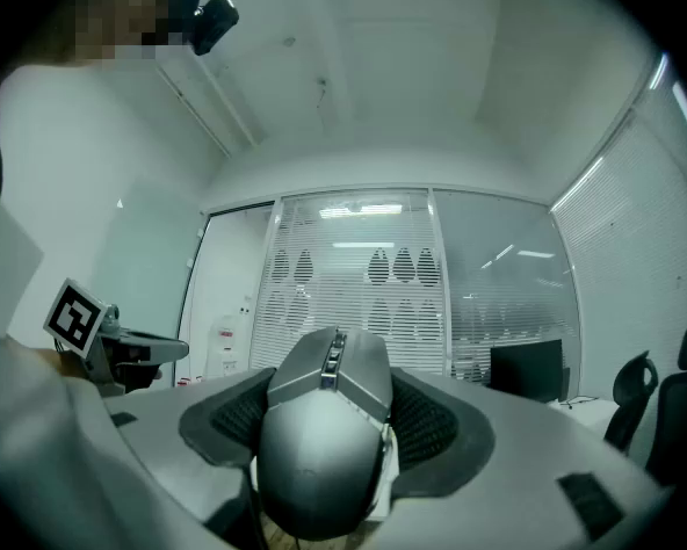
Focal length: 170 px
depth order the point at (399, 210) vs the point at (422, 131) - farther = The point at (422, 131)
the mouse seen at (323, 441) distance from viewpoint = 0.06 m
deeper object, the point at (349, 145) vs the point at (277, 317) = The point at (349, 145)
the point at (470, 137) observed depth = 1.31 m
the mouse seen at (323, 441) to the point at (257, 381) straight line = 0.04 m
